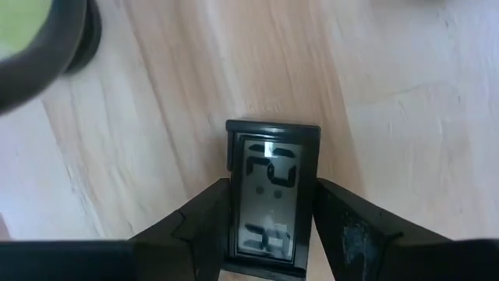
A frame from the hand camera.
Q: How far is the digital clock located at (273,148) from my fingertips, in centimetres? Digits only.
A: 2.3
